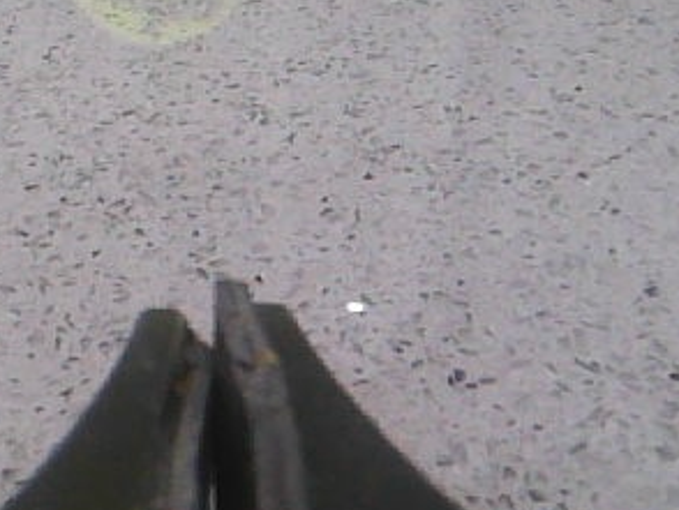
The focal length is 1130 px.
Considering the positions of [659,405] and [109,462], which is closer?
[109,462]

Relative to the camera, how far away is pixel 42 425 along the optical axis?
6.86 inches

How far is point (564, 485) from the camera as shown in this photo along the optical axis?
171 millimetres

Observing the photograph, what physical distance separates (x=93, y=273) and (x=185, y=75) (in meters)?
0.070

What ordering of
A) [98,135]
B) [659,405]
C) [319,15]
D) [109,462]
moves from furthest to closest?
[319,15], [98,135], [659,405], [109,462]

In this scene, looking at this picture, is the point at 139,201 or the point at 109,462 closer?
the point at 109,462

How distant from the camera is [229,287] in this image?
0.160 meters

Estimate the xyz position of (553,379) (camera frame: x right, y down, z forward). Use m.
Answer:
(0.033, 0.019, 0.187)

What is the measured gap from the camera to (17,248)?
205mm

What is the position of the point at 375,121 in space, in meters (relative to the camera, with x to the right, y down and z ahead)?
(0.008, -0.028, 0.242)

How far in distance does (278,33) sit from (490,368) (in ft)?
0.375

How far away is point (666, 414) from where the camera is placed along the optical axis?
0.598ft

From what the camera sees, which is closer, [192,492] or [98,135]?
[192,492]

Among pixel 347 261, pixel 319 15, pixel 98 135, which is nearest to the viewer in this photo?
pixel 347 261

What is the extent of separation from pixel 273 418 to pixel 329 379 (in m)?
0.011

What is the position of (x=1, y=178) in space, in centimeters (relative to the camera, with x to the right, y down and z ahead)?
(-6.8, -1.5, 22.1)

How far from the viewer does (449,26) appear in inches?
10.80

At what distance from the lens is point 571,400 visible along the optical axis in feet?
0.603

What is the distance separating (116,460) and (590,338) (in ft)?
0.402

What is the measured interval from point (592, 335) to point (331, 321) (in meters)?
0.042

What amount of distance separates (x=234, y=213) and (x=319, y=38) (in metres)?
0.070

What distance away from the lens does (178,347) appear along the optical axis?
10.9cm

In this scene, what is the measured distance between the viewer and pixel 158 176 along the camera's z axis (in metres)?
0.223
